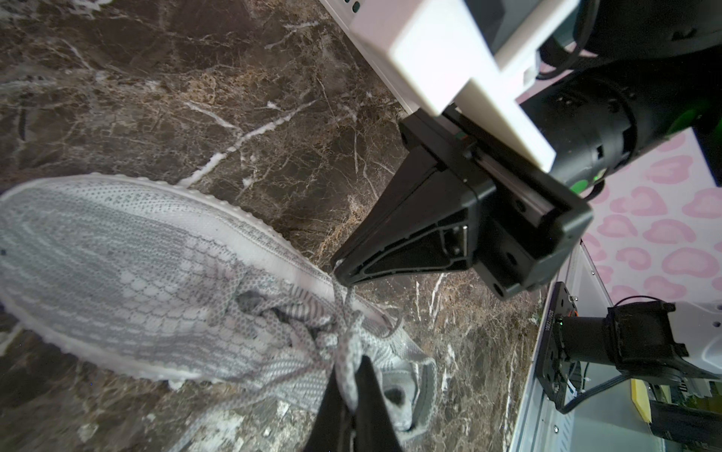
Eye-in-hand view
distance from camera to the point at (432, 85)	0.07 m
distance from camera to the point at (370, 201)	0.26 m
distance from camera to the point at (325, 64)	0.26 m
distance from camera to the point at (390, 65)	0.07 m
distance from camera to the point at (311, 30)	0.26 m
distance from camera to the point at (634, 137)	0.12 m
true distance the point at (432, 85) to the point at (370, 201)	0.19 m
